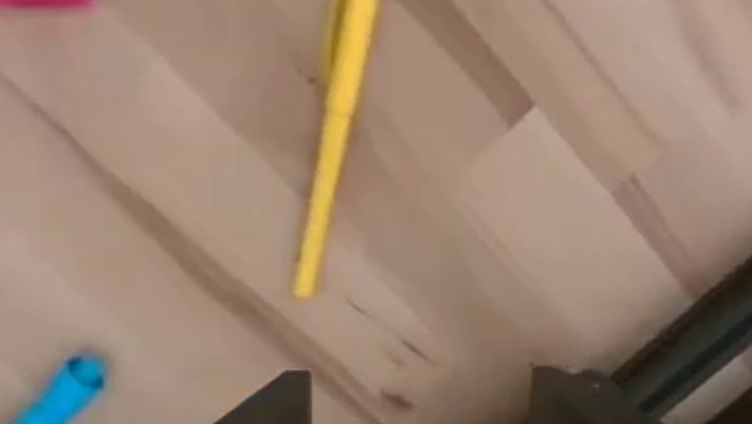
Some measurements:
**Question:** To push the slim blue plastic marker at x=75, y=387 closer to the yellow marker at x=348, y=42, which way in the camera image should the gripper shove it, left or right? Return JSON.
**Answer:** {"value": "right"}

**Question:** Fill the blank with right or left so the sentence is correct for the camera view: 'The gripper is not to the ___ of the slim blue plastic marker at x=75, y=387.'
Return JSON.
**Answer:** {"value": "left"}

